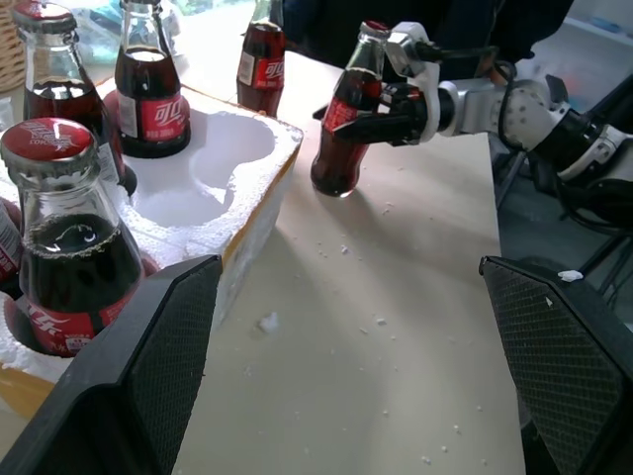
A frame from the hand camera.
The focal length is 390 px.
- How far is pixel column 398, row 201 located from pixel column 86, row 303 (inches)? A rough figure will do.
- 14 in
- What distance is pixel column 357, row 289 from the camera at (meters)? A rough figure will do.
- 0.35 m
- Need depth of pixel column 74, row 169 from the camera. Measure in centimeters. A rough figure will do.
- 13 cm
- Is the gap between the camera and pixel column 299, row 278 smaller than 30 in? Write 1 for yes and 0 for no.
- 1
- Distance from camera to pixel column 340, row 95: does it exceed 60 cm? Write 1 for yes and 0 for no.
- 0
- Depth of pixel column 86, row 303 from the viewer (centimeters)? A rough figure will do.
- 15 cm
